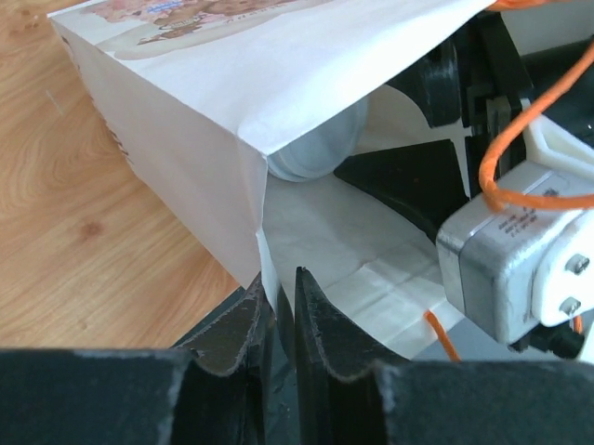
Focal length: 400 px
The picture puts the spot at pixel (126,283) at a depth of 32.6cm.
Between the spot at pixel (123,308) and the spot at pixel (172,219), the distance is 8.3cm.
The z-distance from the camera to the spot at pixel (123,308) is 32.4cm.
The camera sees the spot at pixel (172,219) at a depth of 34.2cm.
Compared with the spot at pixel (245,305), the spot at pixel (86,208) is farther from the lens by 21.6cm.
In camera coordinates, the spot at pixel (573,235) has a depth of 10.3cm.
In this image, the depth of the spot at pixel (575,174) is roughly 11.4cm.
